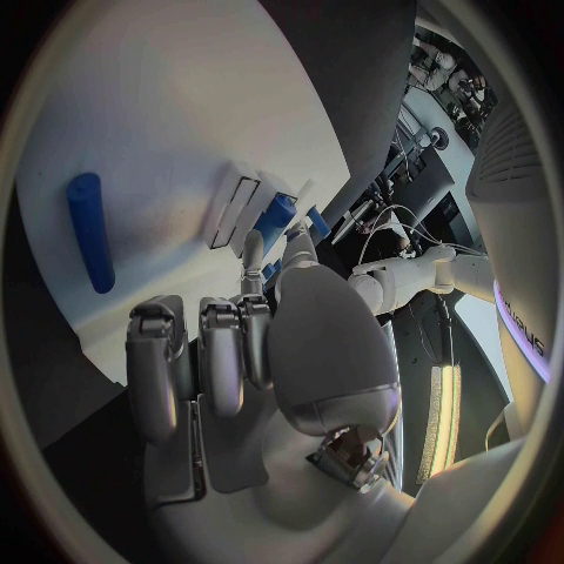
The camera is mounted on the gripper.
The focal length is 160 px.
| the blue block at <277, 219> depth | 12.5 cm |
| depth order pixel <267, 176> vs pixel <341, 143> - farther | pixel <341, 143> |
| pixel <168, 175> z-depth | 6.2 cm |
